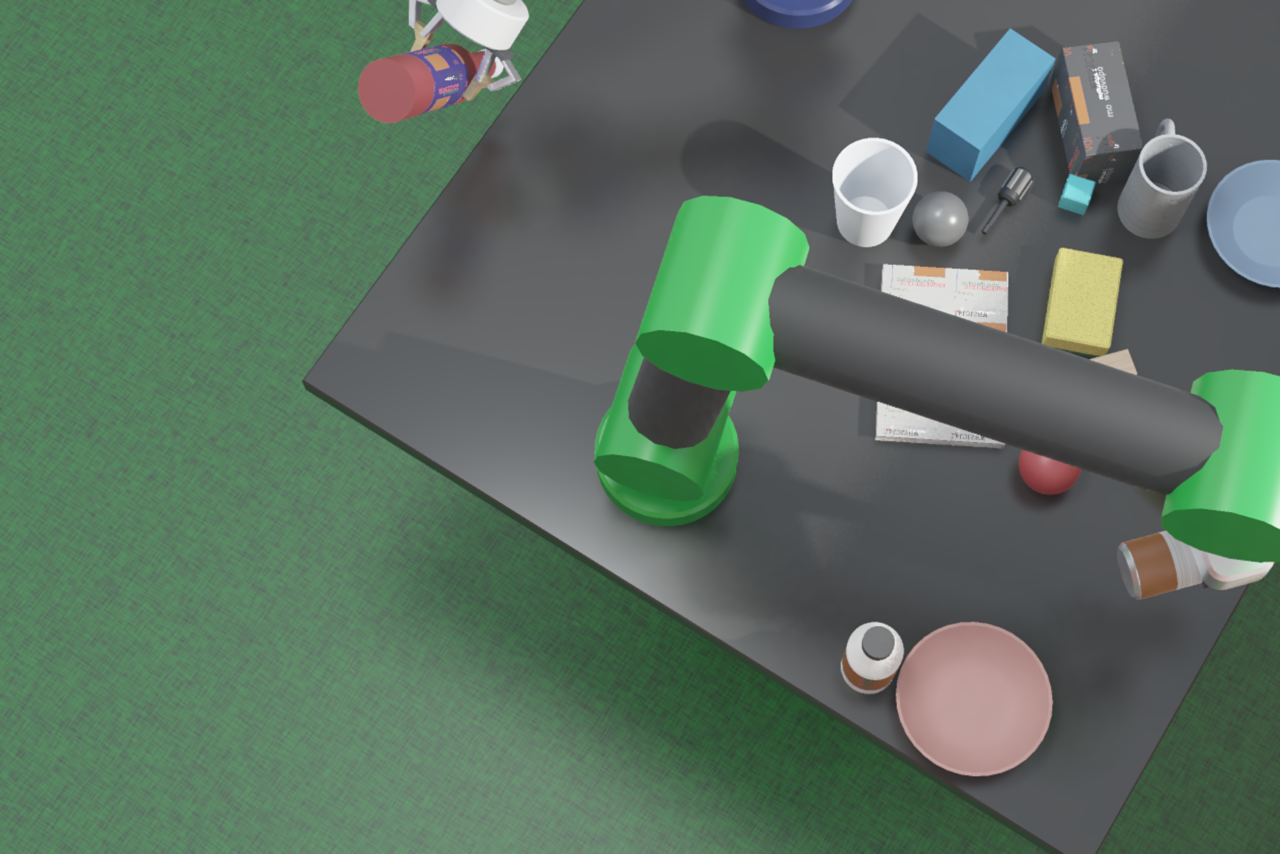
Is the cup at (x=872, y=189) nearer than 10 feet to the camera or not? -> Yes.
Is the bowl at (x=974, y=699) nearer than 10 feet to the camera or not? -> Yes.
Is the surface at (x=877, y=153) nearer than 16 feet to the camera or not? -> Yes.
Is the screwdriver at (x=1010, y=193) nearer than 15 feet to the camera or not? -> Yes.
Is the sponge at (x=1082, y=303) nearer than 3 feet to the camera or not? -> No.
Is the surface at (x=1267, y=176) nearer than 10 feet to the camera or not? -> Yes.
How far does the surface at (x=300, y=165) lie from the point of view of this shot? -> 9.9 feet.
